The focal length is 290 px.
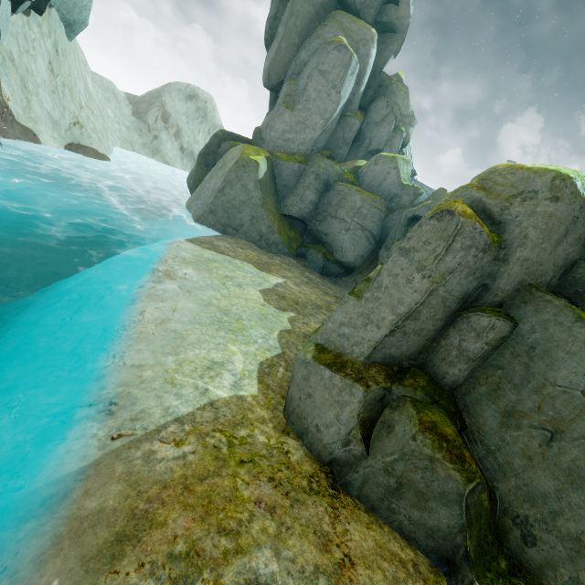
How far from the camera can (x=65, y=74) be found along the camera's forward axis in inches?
902

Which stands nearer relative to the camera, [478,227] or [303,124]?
[478,227]

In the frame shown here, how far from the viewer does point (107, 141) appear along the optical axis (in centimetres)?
2939

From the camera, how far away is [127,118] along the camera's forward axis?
42.3 m

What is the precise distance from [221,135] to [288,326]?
20255 millimetres

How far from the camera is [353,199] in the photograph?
60.7 ft

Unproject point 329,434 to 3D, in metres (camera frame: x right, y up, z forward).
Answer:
(0.62, -2.39, 4.91)

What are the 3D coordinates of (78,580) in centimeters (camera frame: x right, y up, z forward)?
(-213, -287, 291)

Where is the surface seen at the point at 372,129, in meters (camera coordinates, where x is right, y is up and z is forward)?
(6.64, 13.54, 24.27)

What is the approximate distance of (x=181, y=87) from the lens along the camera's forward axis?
49188 mm

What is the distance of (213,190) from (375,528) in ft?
62.5

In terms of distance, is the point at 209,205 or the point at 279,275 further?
the point at 209,205

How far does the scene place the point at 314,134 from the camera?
20750 mm

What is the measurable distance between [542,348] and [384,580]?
3670mm

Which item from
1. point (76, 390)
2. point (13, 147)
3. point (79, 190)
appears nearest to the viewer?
point (76, 390)

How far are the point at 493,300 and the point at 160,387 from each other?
19.5 feet

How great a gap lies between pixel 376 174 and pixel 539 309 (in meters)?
16.9

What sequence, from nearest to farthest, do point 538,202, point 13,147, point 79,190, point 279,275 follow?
point 538,202 < point 279,275 < point 13,147 < point 79,190

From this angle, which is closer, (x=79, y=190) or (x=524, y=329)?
(x=524, y=329)

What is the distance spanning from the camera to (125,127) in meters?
41.1

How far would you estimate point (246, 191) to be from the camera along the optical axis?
18438 mm

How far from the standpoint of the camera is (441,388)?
4.80 metres

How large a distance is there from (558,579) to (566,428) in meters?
1.67
